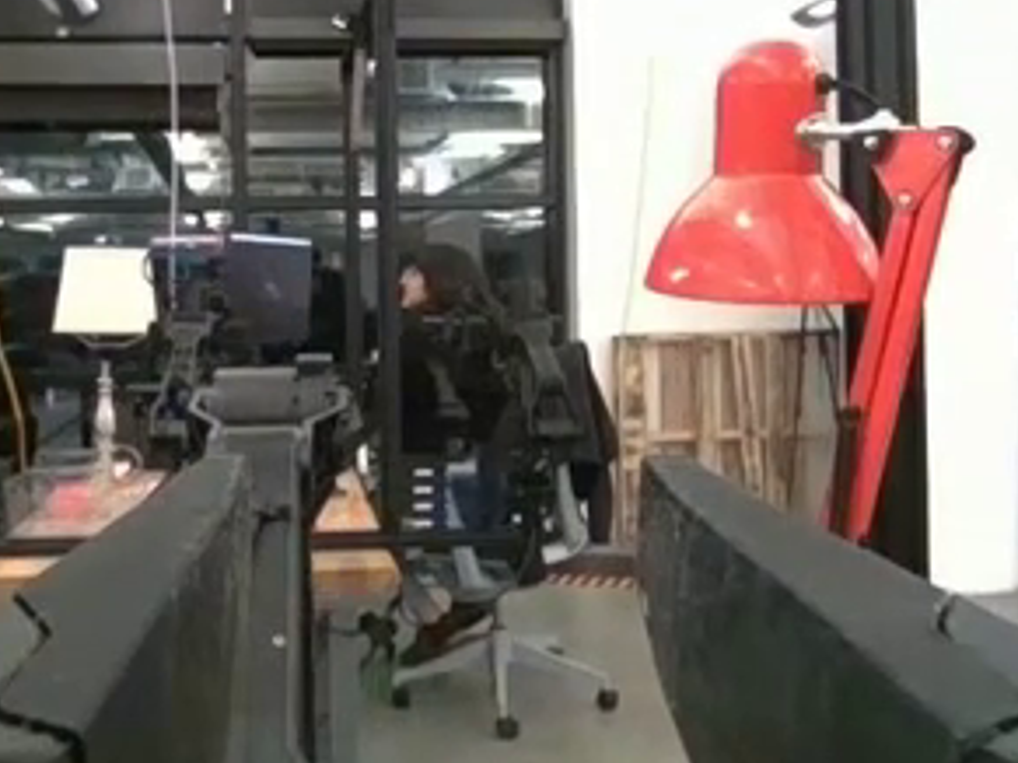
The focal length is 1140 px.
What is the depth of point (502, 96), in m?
5.413
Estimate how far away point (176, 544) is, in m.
0.084
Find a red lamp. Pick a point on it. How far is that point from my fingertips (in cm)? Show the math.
Where the fingertips would meet: at (451, 503), depth ≈ 11.0 cm
Red lamp: at (764, 243), depth ≈ 57.7 cm
Forward = object depth - fingertip depth = 57.7 - 11.0 = 46.7 cm
Right of the fingertips ≈ 20.3 cm
Down from the fingertips ≈ -5.0 cm
Straight-line distance = √(forward² + right² + down²) = √(46.7² + 20.3² + (-5.0)²) = 51.2 cm
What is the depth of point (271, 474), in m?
0.539
